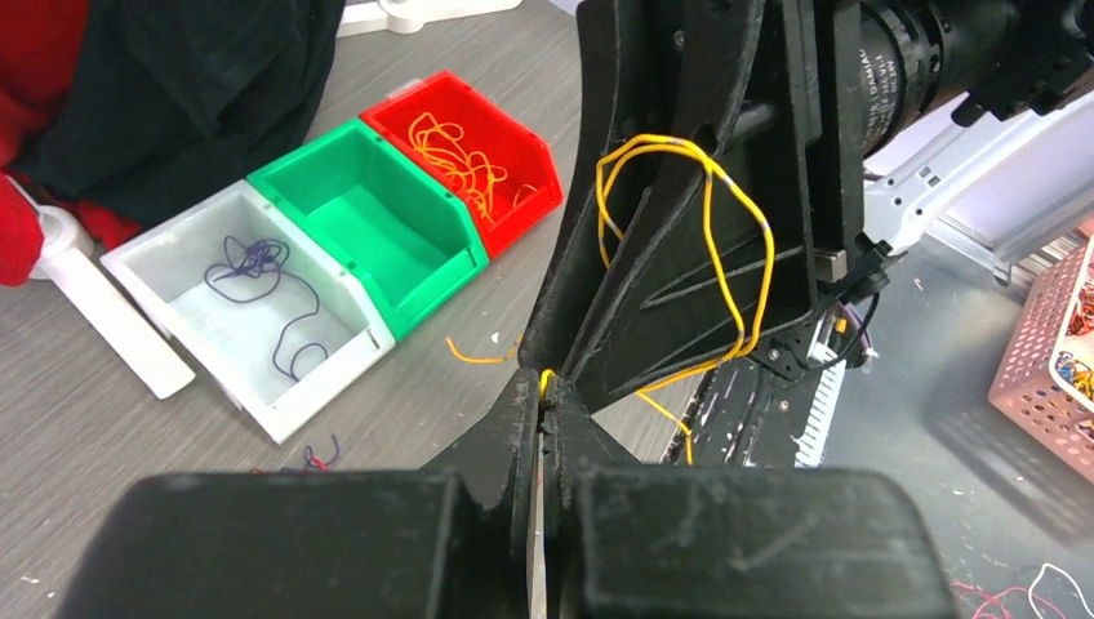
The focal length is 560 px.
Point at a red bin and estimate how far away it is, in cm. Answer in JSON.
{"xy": [525, 196], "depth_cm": 60.4}
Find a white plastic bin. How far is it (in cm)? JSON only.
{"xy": [226, 332], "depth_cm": 47.2}
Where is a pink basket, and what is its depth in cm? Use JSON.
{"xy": [1050, 413], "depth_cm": 58.4}
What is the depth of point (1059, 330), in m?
0.593
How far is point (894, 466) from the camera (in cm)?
56.1
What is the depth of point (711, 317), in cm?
16.6
